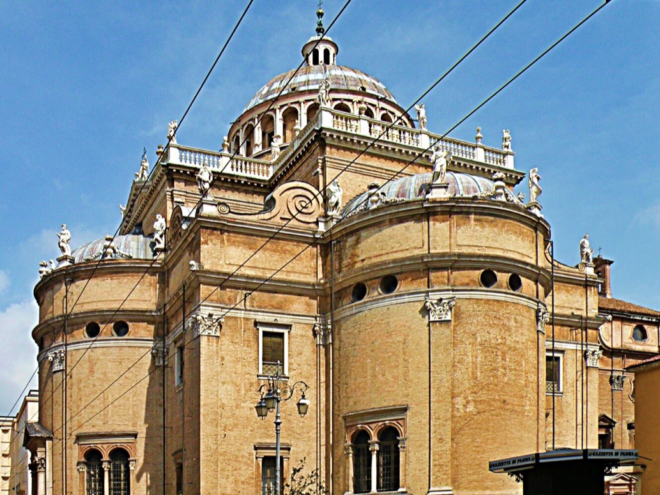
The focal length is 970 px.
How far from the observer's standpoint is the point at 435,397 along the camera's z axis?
93.4 ft

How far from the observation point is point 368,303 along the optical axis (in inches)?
1198

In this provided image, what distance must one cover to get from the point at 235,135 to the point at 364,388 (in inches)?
873

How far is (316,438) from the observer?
103ft

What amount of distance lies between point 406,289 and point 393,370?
2503 mm

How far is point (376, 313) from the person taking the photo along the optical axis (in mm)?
30174

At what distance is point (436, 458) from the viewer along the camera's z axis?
91.8 feet

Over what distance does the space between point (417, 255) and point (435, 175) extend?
2670mm

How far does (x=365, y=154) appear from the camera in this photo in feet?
118

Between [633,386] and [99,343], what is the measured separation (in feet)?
71.6

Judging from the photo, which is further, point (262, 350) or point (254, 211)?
point (254, 211)

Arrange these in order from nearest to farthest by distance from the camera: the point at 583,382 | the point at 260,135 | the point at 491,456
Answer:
the point at 491,456, the point at 583,382, the point at 260,135

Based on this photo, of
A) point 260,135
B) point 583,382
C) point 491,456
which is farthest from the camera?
point 260,135

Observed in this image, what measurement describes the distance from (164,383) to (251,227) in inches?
273

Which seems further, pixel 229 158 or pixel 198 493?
pixel 229 158

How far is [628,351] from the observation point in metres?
42.1

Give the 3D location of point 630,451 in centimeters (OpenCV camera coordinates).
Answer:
(541, 366, 1742)

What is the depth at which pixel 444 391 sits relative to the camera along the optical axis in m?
28.4

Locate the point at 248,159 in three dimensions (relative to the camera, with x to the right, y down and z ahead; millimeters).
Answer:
(-3332, -3593, 39463)

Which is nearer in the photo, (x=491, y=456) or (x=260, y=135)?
(x=491, y=456)

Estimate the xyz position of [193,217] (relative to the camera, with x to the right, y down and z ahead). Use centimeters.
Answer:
(-468, -103, 3315)

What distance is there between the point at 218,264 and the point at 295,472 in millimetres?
7059

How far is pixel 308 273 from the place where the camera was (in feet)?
106
